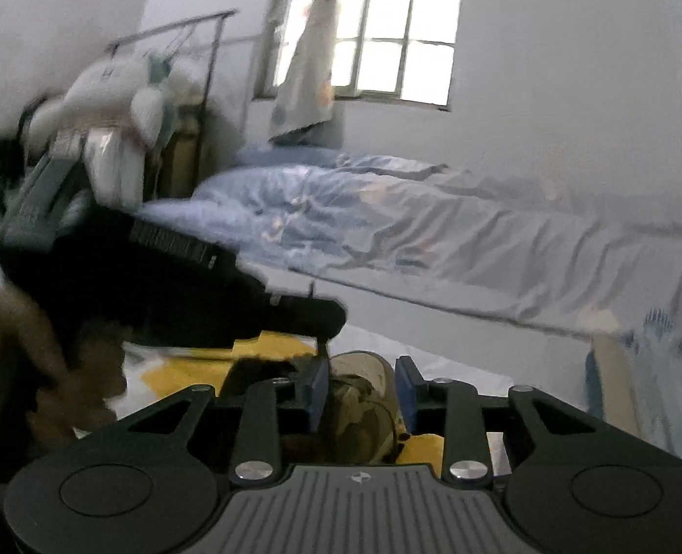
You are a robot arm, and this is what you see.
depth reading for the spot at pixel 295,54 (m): 1.39
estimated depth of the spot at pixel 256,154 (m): 1.54
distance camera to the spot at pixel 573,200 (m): 1.02
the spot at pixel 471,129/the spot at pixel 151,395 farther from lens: spot at pixel 471,129
